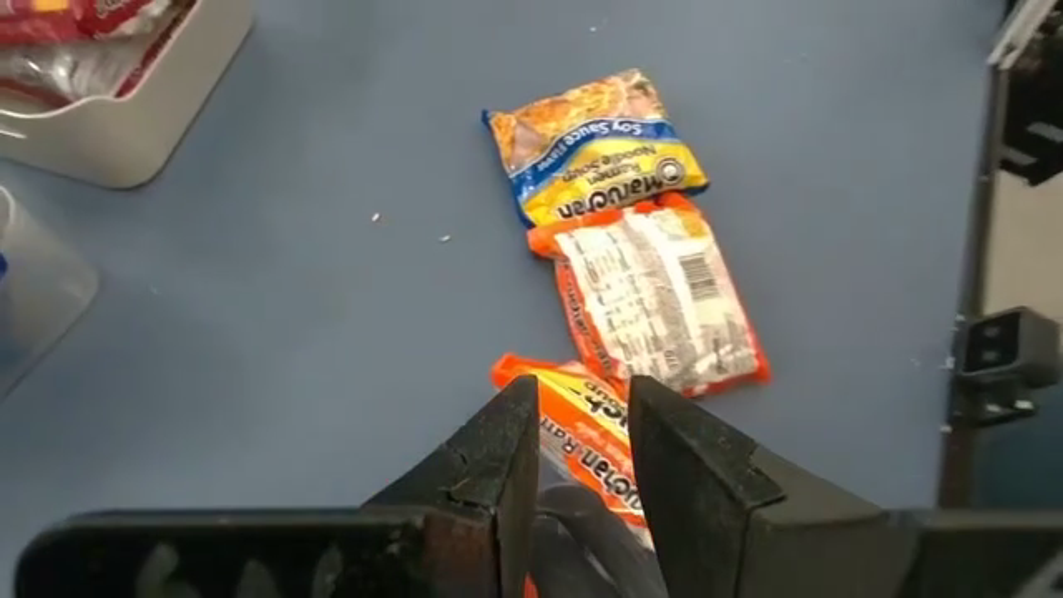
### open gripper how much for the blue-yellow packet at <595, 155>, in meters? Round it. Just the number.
0.12

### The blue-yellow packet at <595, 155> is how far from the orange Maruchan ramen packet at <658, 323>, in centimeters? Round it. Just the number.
12

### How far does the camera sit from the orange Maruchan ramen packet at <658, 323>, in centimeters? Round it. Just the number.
32

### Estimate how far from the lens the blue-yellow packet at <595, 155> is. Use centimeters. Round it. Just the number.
37

